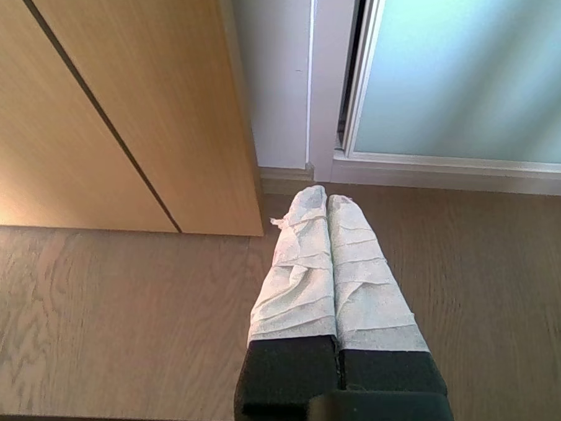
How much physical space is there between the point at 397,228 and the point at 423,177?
11.1cm

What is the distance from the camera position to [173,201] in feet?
2.053

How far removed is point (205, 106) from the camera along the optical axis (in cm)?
42.7

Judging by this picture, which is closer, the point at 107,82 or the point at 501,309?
the point at 107,82

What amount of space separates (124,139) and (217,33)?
0.209 metres

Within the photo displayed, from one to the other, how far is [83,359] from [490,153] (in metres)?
0.783

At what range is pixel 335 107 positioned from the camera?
60.1 cm

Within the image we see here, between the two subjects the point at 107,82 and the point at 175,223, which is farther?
the point at 175,223

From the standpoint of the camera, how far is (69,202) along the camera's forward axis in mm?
653

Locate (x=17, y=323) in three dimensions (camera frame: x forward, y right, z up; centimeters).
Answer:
(69.2, -45.7, -19.7)

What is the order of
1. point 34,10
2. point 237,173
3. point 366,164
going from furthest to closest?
point 366,164
point 237,173
point 34,10

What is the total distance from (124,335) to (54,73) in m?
0.447

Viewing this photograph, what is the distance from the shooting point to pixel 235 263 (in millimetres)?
726

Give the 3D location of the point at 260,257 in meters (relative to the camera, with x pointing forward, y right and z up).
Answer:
(0.730, -0.035, -0.085)

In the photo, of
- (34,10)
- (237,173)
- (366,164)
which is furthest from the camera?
(366,164)

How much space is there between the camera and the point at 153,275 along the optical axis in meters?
0.722

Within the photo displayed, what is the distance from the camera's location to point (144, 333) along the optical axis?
2.222ft

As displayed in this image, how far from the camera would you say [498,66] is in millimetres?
533

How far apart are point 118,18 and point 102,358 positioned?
1.782 ft

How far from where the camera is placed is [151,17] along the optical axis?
33.4 cm

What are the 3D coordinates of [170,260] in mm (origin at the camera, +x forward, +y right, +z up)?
(734, -201, -91)

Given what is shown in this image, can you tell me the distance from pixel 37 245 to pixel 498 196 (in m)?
0.884

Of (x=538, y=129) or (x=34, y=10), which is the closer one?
(x=34, y=10)
